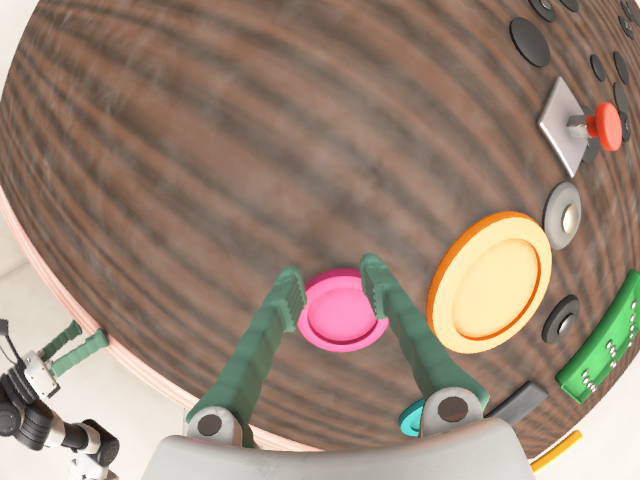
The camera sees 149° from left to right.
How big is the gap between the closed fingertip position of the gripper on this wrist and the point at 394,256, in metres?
0.077

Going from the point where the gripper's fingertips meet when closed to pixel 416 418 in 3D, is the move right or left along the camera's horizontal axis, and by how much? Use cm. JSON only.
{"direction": "right", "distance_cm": 14.4}

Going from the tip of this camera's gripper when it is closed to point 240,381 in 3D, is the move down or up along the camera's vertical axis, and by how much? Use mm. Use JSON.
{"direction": "down", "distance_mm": 28}

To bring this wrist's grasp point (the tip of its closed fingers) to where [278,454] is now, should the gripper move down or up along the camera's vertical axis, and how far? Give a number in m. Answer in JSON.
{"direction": "down", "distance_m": 0.023}

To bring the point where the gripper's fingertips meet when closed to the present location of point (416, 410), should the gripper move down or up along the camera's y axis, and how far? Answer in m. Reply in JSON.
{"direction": "down", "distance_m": 0.220}

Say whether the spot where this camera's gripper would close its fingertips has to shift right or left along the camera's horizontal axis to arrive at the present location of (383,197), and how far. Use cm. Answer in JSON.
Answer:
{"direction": "right", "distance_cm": 4.6}

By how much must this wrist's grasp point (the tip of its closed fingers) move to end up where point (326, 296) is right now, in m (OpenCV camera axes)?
(-0.003, 0.024, 0.054)

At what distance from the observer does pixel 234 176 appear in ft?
0.668

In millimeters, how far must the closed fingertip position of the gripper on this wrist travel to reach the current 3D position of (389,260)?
74

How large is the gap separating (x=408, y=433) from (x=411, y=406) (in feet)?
0.259

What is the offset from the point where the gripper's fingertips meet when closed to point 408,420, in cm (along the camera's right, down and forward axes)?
(12.6, 24.6, 11.3)

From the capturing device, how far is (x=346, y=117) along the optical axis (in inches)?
7.25

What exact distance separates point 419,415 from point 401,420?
0.097 feet

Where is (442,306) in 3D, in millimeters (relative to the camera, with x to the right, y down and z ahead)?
(123, 67, 220)

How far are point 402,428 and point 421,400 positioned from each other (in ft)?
0.233

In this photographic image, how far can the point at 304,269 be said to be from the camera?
0.228 m

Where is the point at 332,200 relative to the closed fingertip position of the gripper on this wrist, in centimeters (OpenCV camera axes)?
(0.2, -6.3, 3.3)

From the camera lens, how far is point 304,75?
0.174m

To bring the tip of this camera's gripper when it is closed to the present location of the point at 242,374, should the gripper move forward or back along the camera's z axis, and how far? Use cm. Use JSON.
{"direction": "back", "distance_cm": 8.7}

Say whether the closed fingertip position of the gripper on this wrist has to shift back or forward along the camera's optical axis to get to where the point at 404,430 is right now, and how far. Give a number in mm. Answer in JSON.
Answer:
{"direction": "forward", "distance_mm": 125}
